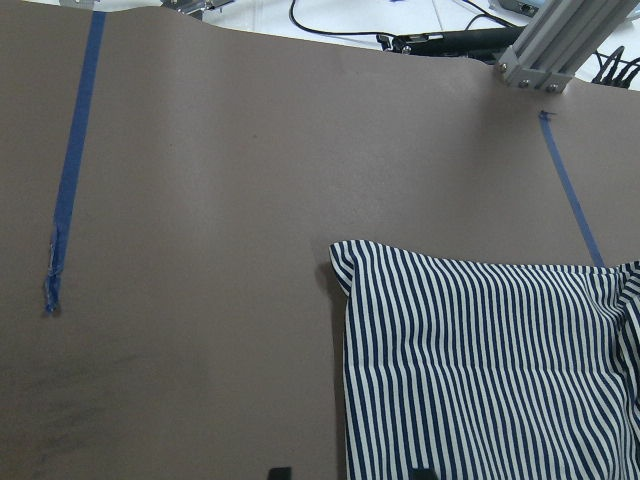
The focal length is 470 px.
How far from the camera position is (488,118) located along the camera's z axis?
431mm

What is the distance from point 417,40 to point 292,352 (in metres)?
0.41

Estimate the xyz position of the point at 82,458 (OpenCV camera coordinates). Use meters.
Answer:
(-0.119, 0.108, 0.232)

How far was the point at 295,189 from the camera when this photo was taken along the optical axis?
13.46 inches

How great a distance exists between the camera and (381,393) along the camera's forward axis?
0.28 meters

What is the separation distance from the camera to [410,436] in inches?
10.82

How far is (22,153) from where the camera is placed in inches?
11.85

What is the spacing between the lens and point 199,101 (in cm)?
35.7

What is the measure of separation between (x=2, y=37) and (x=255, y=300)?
27.2 centimetres

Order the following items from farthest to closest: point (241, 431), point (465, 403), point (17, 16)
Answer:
point (17, 16) → point (465, 403) → point (241, 431)

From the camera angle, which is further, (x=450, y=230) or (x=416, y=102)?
(x=416, y=102)

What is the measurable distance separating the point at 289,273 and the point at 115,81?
19.6 centimetres

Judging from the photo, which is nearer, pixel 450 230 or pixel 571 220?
pixel 450 230

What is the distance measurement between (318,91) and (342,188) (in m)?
0.10

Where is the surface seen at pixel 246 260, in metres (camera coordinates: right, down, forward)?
(-0.049, 0.012, 0.306)

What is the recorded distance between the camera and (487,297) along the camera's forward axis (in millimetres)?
328

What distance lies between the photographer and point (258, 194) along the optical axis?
13.06 inches

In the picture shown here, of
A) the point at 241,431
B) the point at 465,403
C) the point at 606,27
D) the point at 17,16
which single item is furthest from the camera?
the point at 606,27

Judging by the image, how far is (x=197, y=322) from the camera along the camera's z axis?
279 mm

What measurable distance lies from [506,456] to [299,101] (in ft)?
0.97

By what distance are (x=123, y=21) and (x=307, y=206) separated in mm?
217

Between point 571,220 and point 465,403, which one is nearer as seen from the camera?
point 465,403

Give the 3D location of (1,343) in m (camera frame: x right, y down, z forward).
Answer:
(-0.170, 0.054, 0.247)
